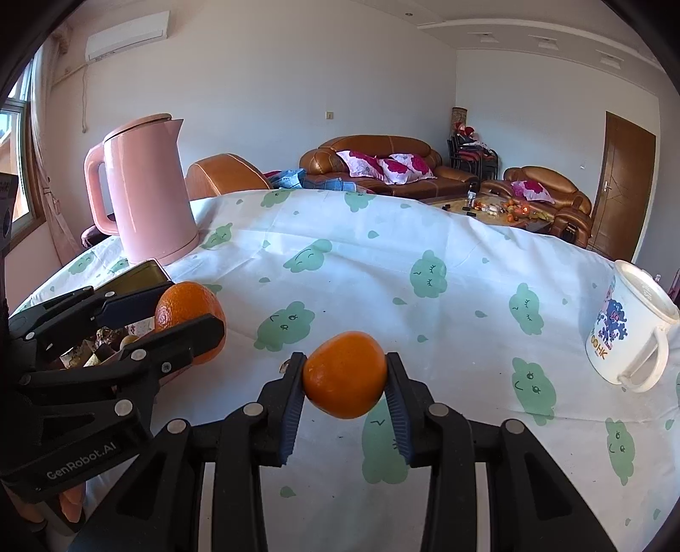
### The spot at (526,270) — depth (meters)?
0.246 meters.

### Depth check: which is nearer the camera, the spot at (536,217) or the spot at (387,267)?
The spot at (387,267).

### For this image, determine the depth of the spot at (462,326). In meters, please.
0.220 meters.

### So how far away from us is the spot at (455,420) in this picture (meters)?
0.069 meters.

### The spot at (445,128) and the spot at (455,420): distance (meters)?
4.590 meters.

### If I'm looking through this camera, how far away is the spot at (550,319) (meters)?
0.220 meters.

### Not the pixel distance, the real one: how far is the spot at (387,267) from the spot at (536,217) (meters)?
2.034 meters.

